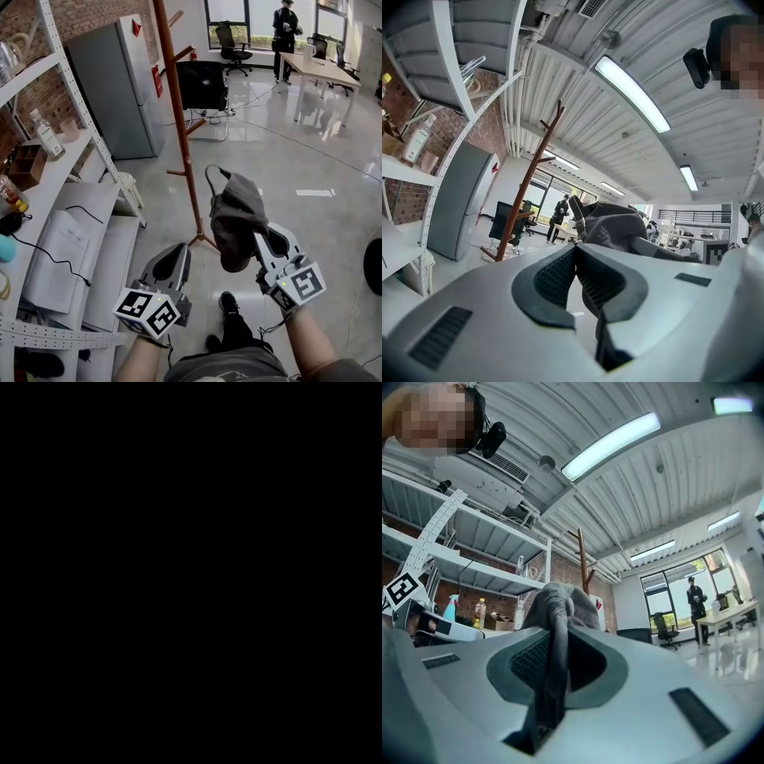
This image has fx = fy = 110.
Do you think the cloth @ <561, 607> or the stand @ <582, 561> is closer to the camera?
the cloth
Tell me the distance from the viewpoint to the spot at <572, 475>.
100.0 cm
How far back from the lens is the spot at <643, 524>?
222.9 cm
The spot at <615, 509> or the spot at <502, 623>, which one's closer?
the spot at <502, 623>
What's the range from the camera to the spot at <571, 559>?
270.6 cm
What's nearer the camera in this picture, the spot at <538, 543> or the spot at <566, 529>?
the spot at <538, 543>
I want to know how far the cloth @ <561, 607> is from the spot at <566, 529>.
242.5 cm
